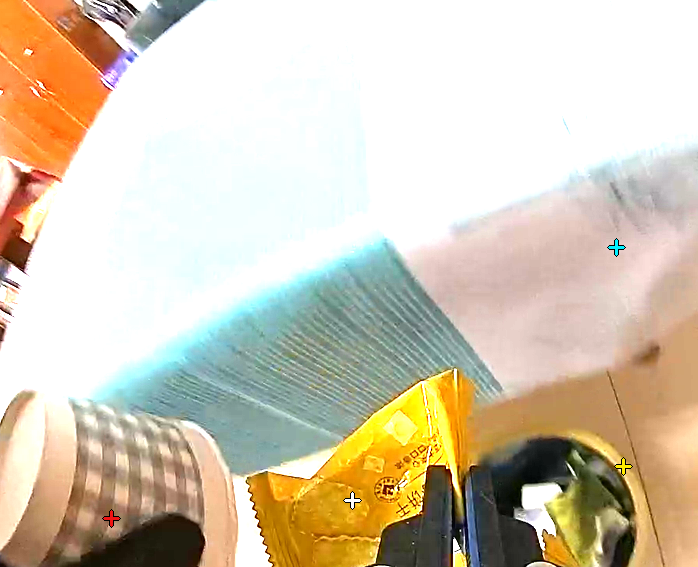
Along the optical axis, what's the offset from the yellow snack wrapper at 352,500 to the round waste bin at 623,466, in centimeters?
28.2 centimetres
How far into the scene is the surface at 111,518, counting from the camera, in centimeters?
9.9 centimetres
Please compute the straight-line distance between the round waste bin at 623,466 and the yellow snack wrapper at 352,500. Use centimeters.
41.5 centimetres
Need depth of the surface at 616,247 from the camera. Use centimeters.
15.1 centimetres
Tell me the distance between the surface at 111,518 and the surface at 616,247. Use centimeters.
17.8 centimetres
